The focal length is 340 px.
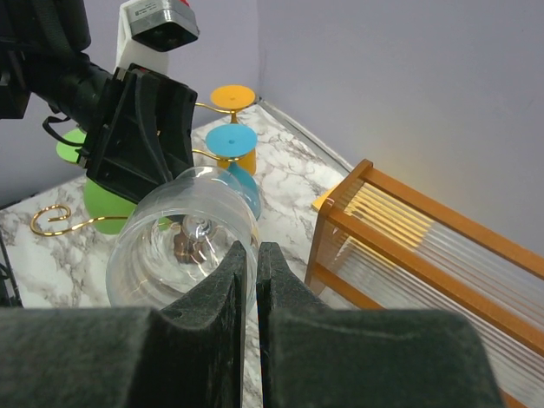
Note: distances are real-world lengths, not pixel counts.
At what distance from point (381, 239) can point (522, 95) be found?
13.08 inches

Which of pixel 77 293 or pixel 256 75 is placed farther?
pixel 256 75

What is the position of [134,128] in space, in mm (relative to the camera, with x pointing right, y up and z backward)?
(-112, 62, -277)

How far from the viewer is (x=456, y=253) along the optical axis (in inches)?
14.79

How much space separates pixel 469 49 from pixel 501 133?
13.8 cm

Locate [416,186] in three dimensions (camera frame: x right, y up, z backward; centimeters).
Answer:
(30.7, 3.8, -72.1)

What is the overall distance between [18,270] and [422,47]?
0.846 m

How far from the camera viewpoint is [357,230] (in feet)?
1.222

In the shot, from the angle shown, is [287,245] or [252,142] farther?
[287,245]

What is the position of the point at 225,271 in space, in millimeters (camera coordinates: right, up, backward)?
(-15, -21, -106)

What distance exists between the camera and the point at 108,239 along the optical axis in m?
0.702

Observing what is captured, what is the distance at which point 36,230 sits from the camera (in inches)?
27.90

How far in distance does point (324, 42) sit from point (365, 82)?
0.134 m

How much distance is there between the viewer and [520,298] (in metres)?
0.347

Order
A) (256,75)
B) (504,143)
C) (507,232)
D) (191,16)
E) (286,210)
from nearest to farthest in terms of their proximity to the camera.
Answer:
(191,16)
(504,143)
(507,232)
(286,210)
(256,75)

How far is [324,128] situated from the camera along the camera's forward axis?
88.5 cm

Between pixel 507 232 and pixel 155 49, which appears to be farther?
pixel 507 232

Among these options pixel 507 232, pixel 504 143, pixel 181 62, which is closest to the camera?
pixel 504 143

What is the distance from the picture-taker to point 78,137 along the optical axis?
476 millimetres

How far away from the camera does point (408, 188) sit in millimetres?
412

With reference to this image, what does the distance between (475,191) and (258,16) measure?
26.39 inches

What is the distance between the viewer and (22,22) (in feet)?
0.861

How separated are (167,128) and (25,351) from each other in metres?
0.306
